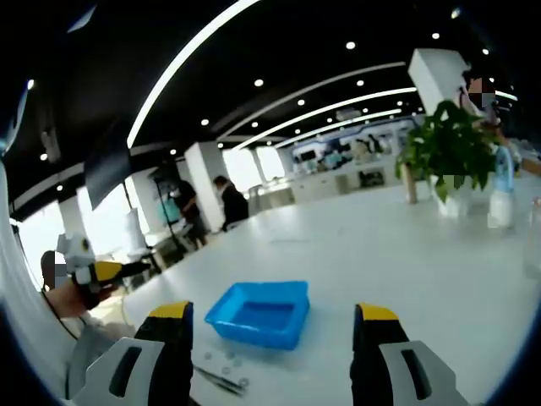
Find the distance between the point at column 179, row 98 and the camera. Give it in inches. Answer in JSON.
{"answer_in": 82.7}
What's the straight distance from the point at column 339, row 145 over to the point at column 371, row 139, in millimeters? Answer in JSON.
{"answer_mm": 1014}
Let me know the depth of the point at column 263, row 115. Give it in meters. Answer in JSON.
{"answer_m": 4.010}
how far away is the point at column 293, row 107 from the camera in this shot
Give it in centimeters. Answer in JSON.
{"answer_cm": 394.4}
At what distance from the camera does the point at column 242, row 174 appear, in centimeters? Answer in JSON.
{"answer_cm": 517.9}
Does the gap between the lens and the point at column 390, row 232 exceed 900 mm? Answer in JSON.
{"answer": false}
